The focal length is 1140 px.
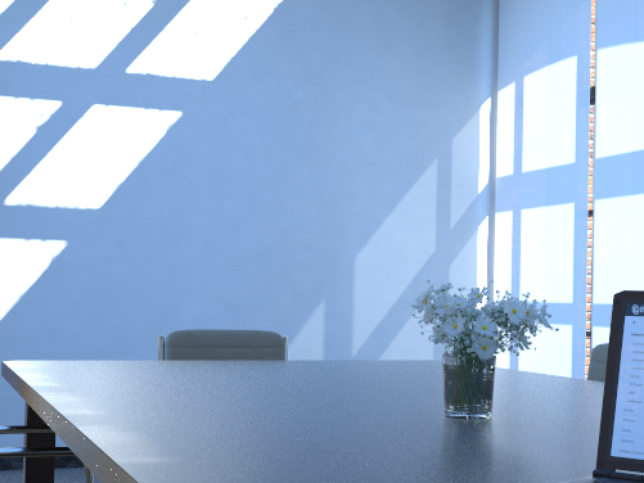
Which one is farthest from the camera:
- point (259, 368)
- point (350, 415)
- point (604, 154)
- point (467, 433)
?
point (604, 154)

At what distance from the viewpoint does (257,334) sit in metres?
4.91

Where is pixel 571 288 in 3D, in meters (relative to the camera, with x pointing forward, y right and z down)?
(6.93, 1.54, 0.29)

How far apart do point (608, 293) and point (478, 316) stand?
4318 mm

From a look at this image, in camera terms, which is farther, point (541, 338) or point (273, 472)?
point (541, 338)

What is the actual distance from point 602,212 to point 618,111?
0.60 metres

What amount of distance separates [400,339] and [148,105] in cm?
228

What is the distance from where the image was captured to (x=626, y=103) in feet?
21.1

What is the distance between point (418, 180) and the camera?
787 centimetres

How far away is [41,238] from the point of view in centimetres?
705

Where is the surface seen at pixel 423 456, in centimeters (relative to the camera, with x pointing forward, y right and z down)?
(188, 17, 36)

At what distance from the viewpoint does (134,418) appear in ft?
7.93

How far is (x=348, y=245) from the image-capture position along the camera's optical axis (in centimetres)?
768

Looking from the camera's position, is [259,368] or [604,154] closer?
[259,368]

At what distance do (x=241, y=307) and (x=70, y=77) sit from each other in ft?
5.83

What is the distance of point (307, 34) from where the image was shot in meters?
7.65

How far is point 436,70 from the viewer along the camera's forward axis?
26.0ft

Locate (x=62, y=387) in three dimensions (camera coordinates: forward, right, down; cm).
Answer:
(316, -70, 40)

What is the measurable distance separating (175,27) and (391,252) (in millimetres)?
2049

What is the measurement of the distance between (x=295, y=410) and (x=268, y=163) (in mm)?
4989

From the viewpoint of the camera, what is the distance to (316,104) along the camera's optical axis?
25.1 feet

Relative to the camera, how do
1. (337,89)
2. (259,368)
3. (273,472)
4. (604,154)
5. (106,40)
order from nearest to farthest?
1. (273,472)
2. (259,368)
3. (604,154)
4. (106,40)
5. (337,89)
